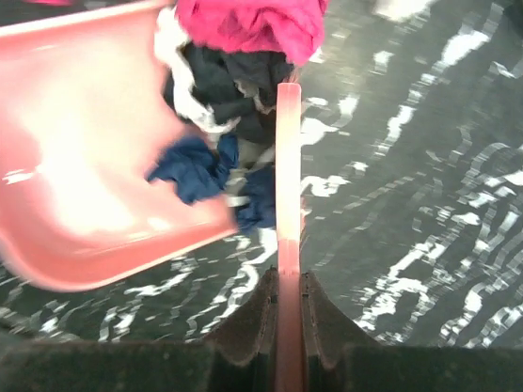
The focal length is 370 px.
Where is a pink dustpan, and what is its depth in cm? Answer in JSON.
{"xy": [78, 188], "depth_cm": 22.4}
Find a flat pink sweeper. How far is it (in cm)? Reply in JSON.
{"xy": [288, 160], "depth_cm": 11.7}
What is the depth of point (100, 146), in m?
0.22
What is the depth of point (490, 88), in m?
0.25
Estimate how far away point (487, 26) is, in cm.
22.8
